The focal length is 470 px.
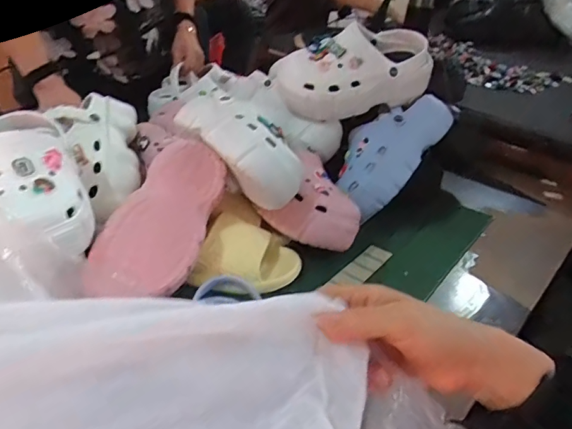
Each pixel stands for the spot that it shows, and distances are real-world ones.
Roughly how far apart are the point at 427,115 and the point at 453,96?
32.1 centimetres

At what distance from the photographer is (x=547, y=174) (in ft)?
3.683

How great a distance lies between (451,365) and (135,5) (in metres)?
1.049

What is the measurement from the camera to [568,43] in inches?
67.66

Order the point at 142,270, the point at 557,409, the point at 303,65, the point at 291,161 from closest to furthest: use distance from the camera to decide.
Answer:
the point at 557,409 → the point at 142,270 → the point at 291,161 → the point at 303,65

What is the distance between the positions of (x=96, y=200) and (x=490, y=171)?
91.0 cm

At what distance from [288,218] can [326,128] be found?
178 millimetres

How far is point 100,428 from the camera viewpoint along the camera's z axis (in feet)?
0.725

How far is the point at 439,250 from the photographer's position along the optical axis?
0.850 metres

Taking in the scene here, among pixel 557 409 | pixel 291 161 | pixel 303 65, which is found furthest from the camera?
pixel 303 65

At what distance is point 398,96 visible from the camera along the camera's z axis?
792mm

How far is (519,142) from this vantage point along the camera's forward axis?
43.25 inches

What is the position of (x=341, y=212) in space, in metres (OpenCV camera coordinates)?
(0.084, -0.002, 0.713)

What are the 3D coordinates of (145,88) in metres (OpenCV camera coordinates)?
(-0.356, -0.319, 1.195)

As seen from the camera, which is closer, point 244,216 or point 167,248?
point 167,248

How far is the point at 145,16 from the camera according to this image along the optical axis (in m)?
1.087

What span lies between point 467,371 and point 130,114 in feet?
2.222

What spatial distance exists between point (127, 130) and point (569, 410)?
696 millimetres

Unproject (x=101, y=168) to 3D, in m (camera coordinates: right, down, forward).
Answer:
(-0.267, -0.067, 0.682)

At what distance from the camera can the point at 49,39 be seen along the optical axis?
101.8 centimetres

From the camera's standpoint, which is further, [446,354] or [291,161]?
[291,161]

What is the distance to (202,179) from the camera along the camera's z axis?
64.6 cm

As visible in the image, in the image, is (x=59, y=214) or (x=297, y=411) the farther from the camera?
(x=59, y=214)
